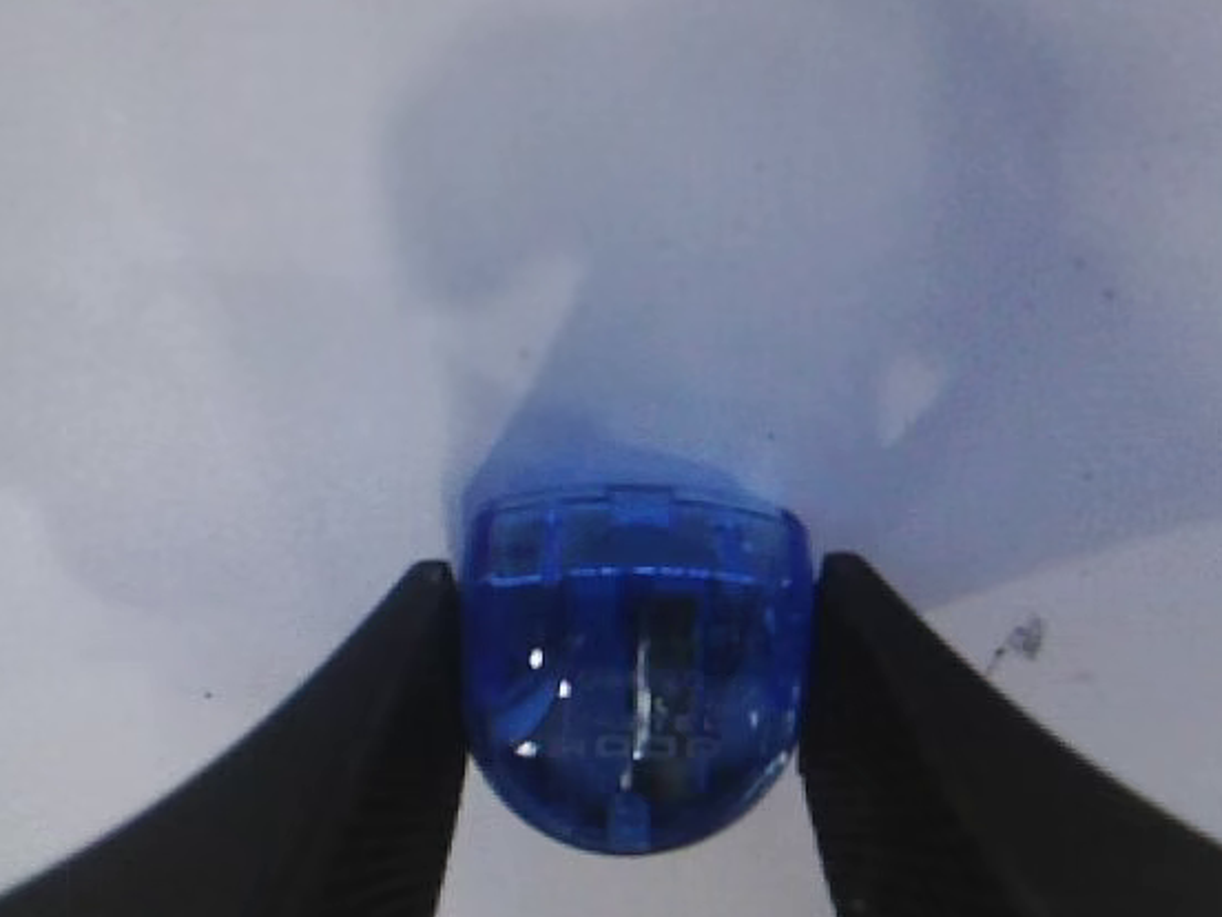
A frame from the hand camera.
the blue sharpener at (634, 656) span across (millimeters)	35
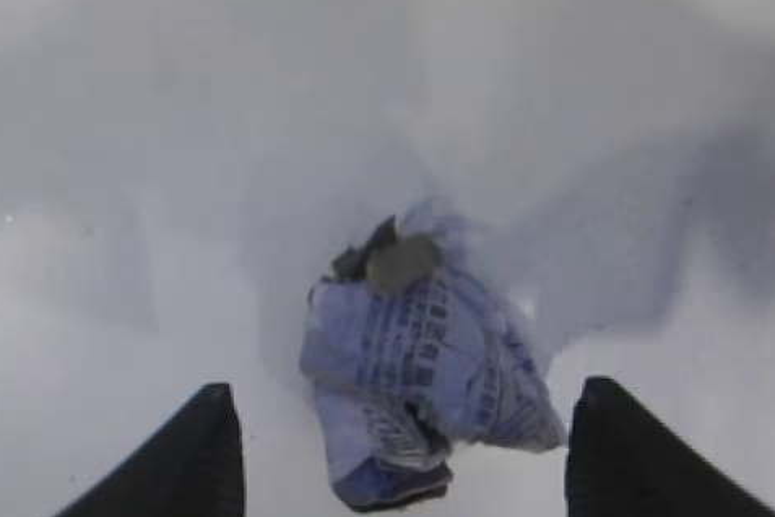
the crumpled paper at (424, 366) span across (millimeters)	41
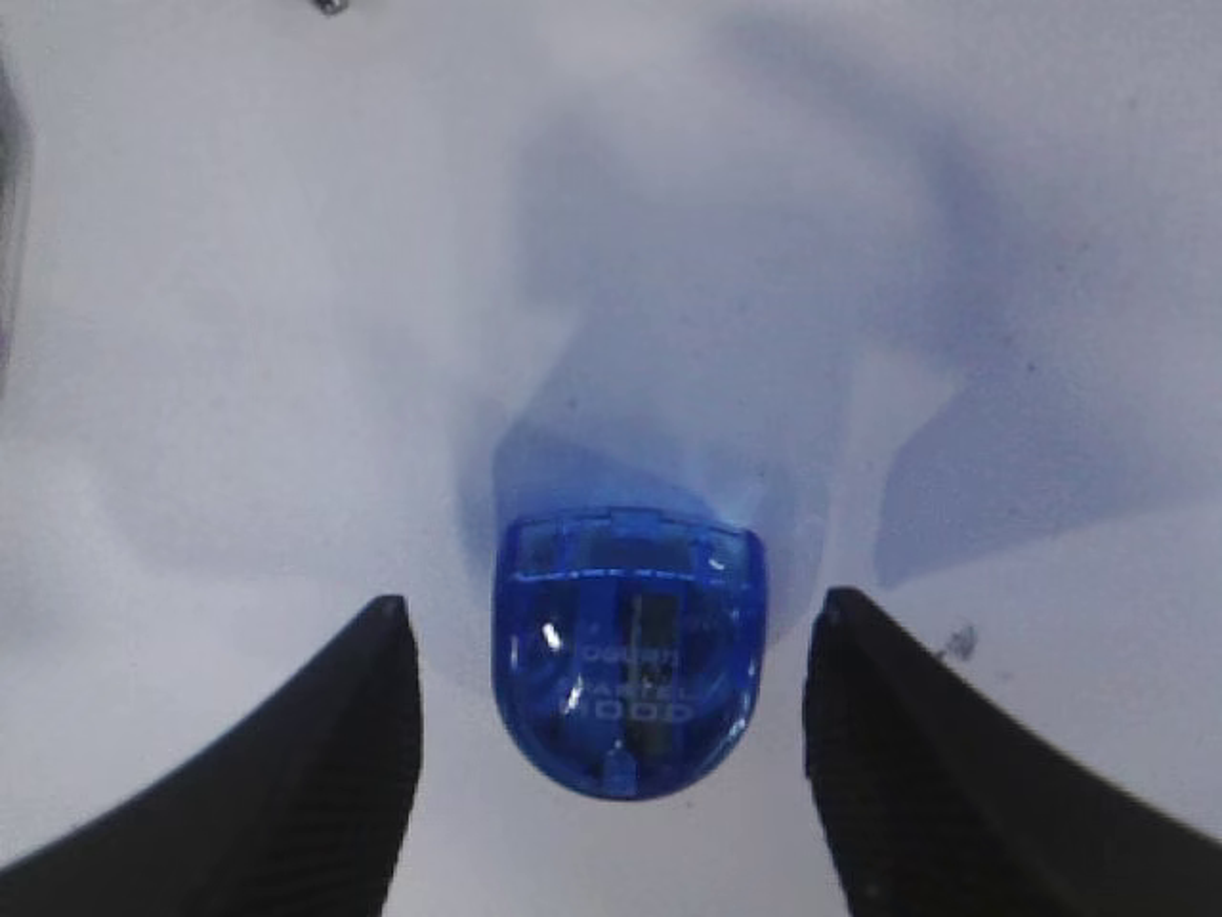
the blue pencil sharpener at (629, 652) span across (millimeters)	36
